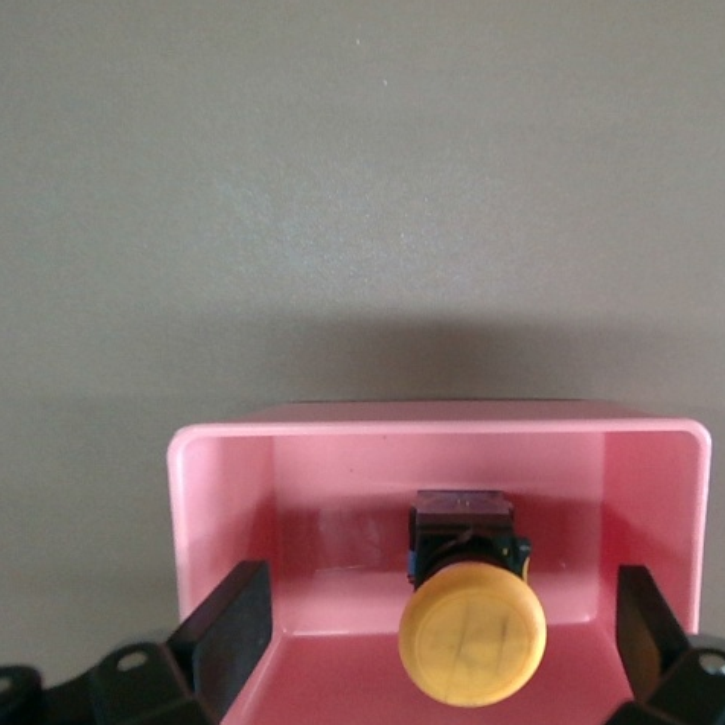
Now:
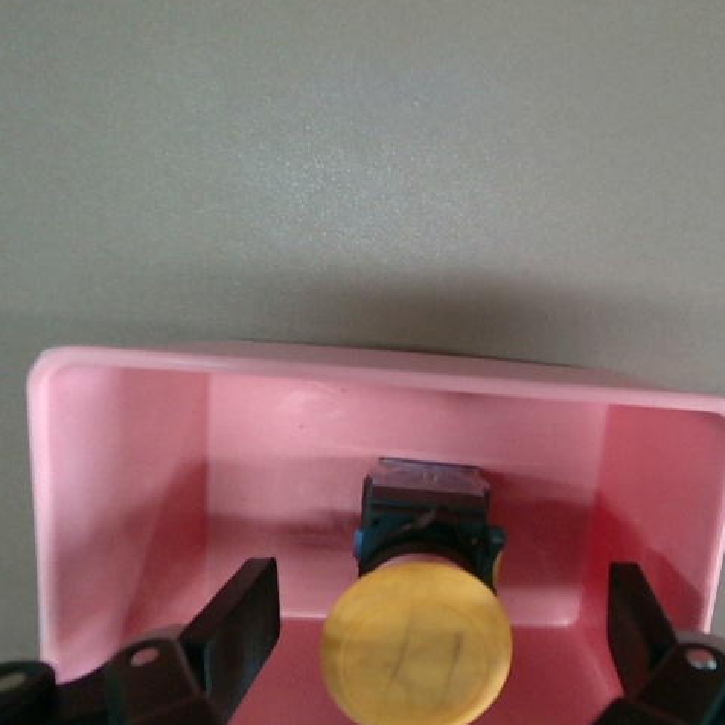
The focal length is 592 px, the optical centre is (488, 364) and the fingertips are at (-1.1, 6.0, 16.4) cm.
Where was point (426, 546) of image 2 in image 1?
[470, 555]
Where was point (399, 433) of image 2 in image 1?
[432, 469]
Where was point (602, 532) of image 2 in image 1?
[609, 534]
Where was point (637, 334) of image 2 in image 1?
[622, 363]
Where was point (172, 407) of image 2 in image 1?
[255, 463]
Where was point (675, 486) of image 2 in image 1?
[663, 493]
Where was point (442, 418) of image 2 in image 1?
[466, 454]
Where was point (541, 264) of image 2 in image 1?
[535, 305]
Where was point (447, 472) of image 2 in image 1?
[476, 498]
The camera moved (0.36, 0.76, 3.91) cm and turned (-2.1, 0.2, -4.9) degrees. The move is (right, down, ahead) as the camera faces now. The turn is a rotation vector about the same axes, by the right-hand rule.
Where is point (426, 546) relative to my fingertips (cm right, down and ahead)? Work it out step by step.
Same point in image 1: (470, 555)
Lens distortion: small
Corrected for the turn = (470, 555) rotated by (2.1, -0.2, 4.9) degrees = (453, 529)
Disparity in x = 453 − 426 = 27 px
Pixels from centre = 453 − 488 = -35 px
Depth = (focal length × move right − pixels from centre × move ahead) ÷ disparity = (592 × 0.36 − (-35) × 3.91) ÷ 27 = (213.12 − (-136.85)) ÷ 27 = 349.97 ÷ 27 = 13.0 cm
Right of the camera = (x − centre x) × depth ÷ focal length = (426 − 488) × 13.0 ÷ 592 = -1.4 cm
Down from the camera = (y − centre y) × depth ÷ focal length = (546 − 364) × 13.0 ÷ 592 = 4.0 cm
From the fingertips = (right, down, depth) − fingertips = (-1.4, 4.0, 13.0) − (-1.1, 6.0, 16.4) = (-0.3, -2.0, -3.4) cm
Between the fingers? no
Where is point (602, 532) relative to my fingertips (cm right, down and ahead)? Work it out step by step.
Same point in image 1: (609, 534)
Lens distortion: small, but the point shifts too little to triangulate reliably
Depth by eye ≈ 19.5 cm
Right of the camera = (x − centre x) × depth ÷ focal length = (602 − 488) × 19.5 ÷ 592 = 3.8 cm
Down from the camera = (y − centre y) × depth ÷ focal length = (532 − 364) × 19.5 ÷ 592 = 5.5 cm
From the fingertips = (right, down, depth) − fingertips = (3.8, 5.5, 19.5) − (-1.1, 6.0, 16.4) = (4.9, -0.5, 3.1) cm
Between the fingers? no
